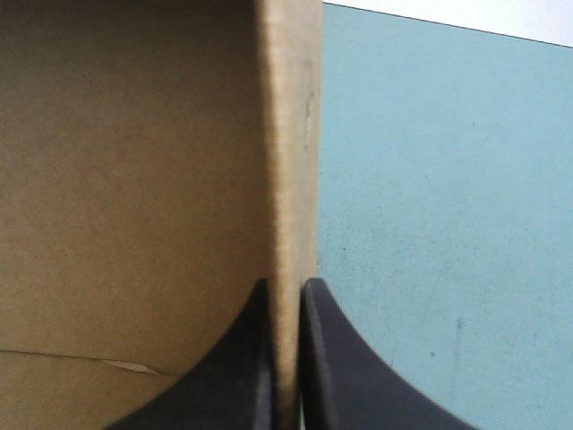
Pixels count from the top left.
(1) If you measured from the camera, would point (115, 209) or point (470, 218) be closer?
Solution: Point (115, 209)
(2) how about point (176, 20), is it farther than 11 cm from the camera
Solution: Yes
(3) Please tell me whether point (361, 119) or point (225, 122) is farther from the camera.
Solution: Point (361, 119)
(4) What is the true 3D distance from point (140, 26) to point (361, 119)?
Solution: 34 cm
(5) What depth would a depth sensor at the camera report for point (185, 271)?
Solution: 19 cm
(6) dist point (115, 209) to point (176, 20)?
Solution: 8 cm
